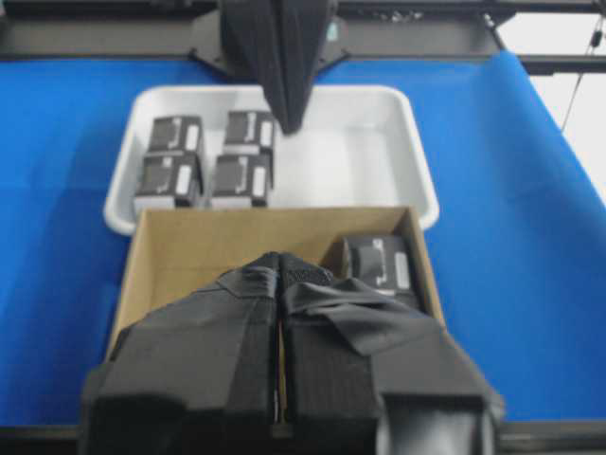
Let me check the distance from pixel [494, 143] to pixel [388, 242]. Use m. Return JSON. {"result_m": 0.249}
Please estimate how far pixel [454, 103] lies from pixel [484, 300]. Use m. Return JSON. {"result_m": 0.291}
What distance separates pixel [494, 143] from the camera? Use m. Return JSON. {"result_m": 0.656}
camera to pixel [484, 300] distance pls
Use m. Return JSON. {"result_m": 0.508}
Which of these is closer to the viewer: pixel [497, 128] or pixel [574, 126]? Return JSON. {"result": "pixel [497, 128]"}
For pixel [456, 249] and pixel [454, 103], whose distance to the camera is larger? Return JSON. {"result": "pixel [454, 103]"}
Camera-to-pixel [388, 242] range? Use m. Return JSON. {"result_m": 0.479}
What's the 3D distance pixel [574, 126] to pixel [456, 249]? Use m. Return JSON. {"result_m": 0.370}
